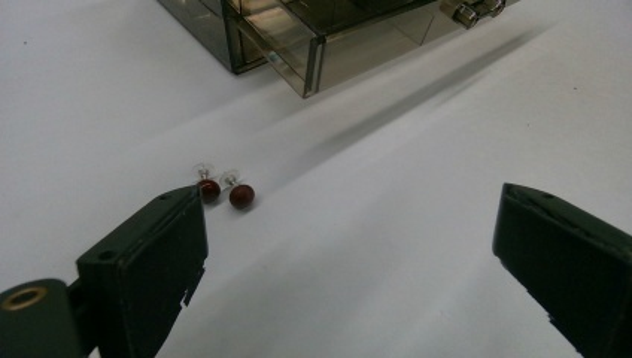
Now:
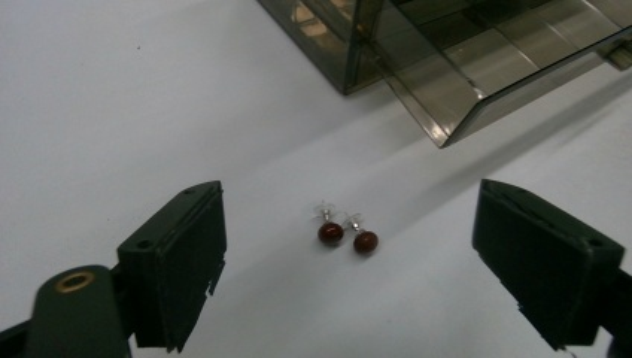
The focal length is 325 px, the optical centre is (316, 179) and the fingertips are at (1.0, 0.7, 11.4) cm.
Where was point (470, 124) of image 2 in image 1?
[319, 67]
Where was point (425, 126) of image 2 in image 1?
[292, 82]
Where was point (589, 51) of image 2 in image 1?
[426, 2]
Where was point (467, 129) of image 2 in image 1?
[320, 73]
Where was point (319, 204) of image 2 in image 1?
[199, 166]
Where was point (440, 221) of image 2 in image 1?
[322, 175]
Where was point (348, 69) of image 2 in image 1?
[229, 46]
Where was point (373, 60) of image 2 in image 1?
[252, 37]
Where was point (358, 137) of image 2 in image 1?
[246, 109]
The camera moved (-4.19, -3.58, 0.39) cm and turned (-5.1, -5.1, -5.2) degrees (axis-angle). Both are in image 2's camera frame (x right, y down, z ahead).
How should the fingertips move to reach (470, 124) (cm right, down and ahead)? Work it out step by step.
Same point in image 1: (319, 67)
Lens distortion: small
Without the rotation = (319, 67) rotated by (5.1, 5.1, 5.2) degrees = (361, 35)
Disparity in x = 361 - 470 = -109 px
Pixels from centre = 361 - 316 = 45 px
Depth = (focal length × move right - pixels from centre × move ahead) / disparity = (325 × (-4.19) - 45 × 0.39) / (-109) = (-1361.75 - 17.55) / (-109) = -1379.3 / (-109) = 12.7 cm
Right of the camera = (x - centre x) × depth / focal length = (470 - 316) × 12.7 / 325 = 6.0 cm
Down from the camera = (y - centre y) × depth / focal length = (124 - 179) × 12.7 / 325 = -2.1 cm
Offset = (right, down, depth) - fingertips = (6.0, -2.1, 12.7) - (1.0, 0.7, 11.4) = (5.0, -2.8, 1.3) cm
Between the fingers? no
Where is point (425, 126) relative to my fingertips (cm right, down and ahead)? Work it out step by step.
Same point in image 1: (292, 82)
Lens distortion: small
Without the rotation = (292, 82) rotated by (5.1, 5.1, 5.2) degrees = (331, 49)
Disparity in x = 331 - 425 = -94 px
Pixels from centre = 331 - 316 = 15 px
Depth = (focal length × move right - pixels from centre × move ahead) / disparity = (325 × (-4.19) - 15 × 0.39) / (-94) = (-1361.75 - 5.85) / (-94) = -1367.6 / (-94) = 14.5 cm
Right of the camera = (x - centre x) × depth / focal length = (425 - 316) × 14.5 / 325 = 4.9 cm
Down from the camera = (y - centre y) × depth / focal length = (126 - 179) × 14.5 / 325 = -2.4 cm
Offset = (right, down, depth) - fingertips = (4.9, -2.4, 14.5) - (1.0, 0.7, 11.4) = (3.9, -3.1, 3.1) cm
Between the fingers? no
